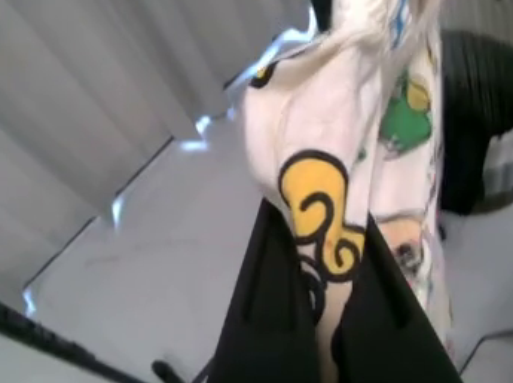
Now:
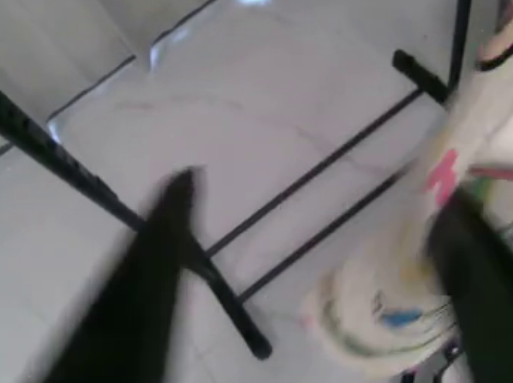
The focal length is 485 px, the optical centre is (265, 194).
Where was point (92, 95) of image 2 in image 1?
[62, 259]
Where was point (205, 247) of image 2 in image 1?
[188, 382]
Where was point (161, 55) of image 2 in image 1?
[122, 209]
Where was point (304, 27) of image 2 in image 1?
[241, 162]
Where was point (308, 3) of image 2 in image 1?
[241, 141]
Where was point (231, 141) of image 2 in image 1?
[195, 276]
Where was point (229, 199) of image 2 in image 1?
[203, 331]
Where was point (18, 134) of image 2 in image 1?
[0, 325]
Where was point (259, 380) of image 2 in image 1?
out of view
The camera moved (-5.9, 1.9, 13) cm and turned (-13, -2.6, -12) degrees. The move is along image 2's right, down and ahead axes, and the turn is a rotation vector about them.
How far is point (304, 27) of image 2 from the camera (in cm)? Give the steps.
Match in image 1: (241, 162)
Lens distortion: small
With the camera's turn undone = (241, 162) rotated by (13, 2.6, 12) degrees = (282, 46)
Parallax in x = 282 - 304 = -22 px
Pixels from centre = 282 - 265 = 17 px
Depth = (focal length * move right - pixels from centre * move ahead) / parallax = (485 * (-5.9) - 17 * 13) / (-22) = (-2861.5 - 221) / (-22) = -3082.5 / (-22) = 140.1 cm
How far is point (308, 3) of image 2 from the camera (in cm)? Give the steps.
Match in image 1: (241, 141)
Lens distortion: small
With the camera's turn undone = (241, 141) rotated by (13, 2.6, 12) degrees = (286, 24)
Parallax in x = 286 - 308 = -22 px
Pixels from centre = 286 - 265 = 21 px
Depth = (focal length * move right - pixels from centre * move ahead) / parallax = (485 * (-5.9) - 21 * 13) / (-22) = (-2861.5 - 273) / (-22) = -3134.5 / (-22) = 142.5 cm
